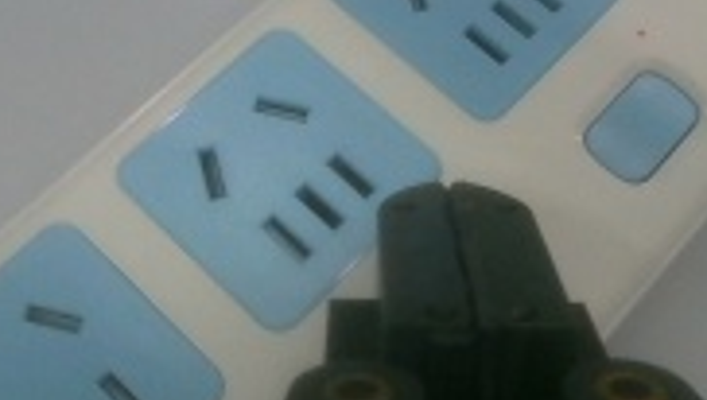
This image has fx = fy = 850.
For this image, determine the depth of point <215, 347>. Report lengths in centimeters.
11
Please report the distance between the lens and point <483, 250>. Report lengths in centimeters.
9
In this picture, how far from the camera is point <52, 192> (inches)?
5
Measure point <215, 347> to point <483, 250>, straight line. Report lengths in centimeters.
4
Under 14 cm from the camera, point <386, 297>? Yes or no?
Yes
